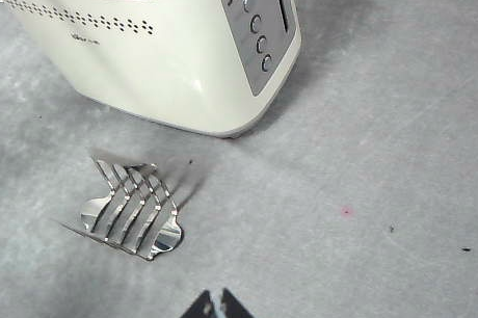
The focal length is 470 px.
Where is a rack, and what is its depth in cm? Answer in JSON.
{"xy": [130, 211], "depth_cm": 44.6}
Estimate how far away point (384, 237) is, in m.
0.362
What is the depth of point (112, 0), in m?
0.324
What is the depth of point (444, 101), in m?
0.401
